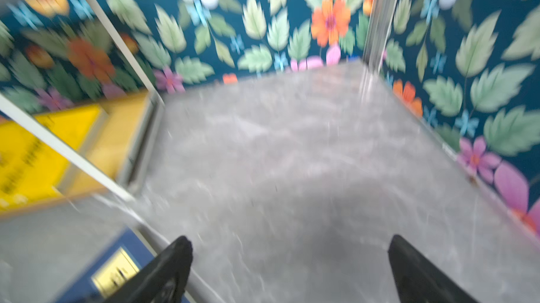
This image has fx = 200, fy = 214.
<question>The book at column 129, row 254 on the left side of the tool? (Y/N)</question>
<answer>Y</answer>
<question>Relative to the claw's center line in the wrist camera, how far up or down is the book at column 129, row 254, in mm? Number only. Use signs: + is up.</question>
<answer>-109</answer>
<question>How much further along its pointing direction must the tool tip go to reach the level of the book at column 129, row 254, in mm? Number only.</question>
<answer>69</answer>
